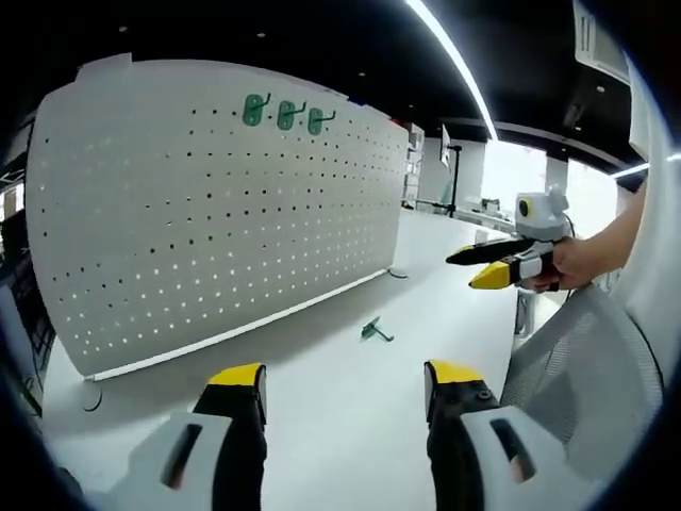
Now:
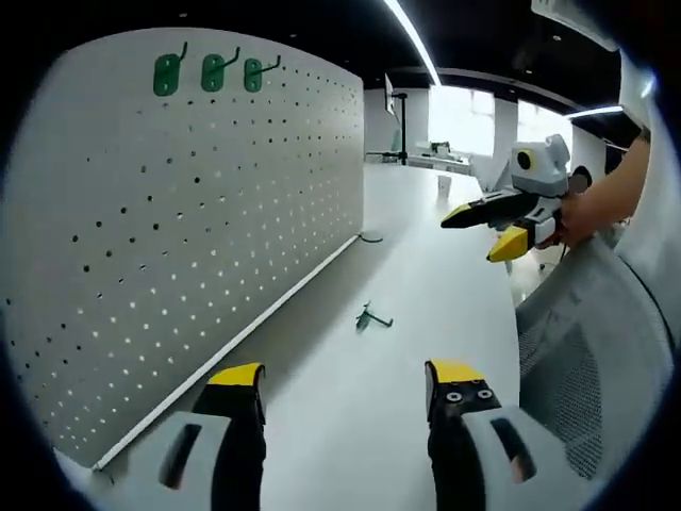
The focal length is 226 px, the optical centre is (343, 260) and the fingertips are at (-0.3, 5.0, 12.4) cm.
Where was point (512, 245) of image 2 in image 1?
[493, 276]
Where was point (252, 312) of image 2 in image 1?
[269, 308]
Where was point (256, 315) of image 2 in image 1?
[273, 312]
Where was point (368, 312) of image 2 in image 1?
[375, 326]
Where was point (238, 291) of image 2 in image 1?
[260, 286]
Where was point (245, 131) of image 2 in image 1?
[304, 164]
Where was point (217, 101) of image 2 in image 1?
[287, 137]
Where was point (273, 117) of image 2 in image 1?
[327, 157]
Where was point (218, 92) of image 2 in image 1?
[288, 130]
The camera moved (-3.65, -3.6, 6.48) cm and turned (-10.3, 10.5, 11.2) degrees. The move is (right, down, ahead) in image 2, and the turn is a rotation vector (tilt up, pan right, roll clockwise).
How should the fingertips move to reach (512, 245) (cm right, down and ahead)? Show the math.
Match in image 1: (493, 276)
Lens distortion: too large to triangulate
Depth ≈ 16.6 cm
Right of the camera ≈ 15.6 cm
Down from the camera ≈ -1.4 cm
Offset = (right, down, depth) - fingertips = (15.6, -1.4, 16.6) - (-0.3, 5.0, 12.4) = (15.9, -6.4, 4.2) cm
Is that point where the fingertips would close? no
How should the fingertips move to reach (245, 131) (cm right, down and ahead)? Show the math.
Match in image 1: (304, 164)
Lens distortion: too large to triangulate
Depth ≈ 19.5 cm
Right of the camera ≈ -10.5 cm
Down from the camera ≈ -13.7 cm
Offset = (right, down, depth) - fingertips = (-10.5, -13.7, 19.5) - (-0.3, 5.0, 12.4) = (-10.2, -18.7, 7.1) cm
Is that point where the fingertips would close? no
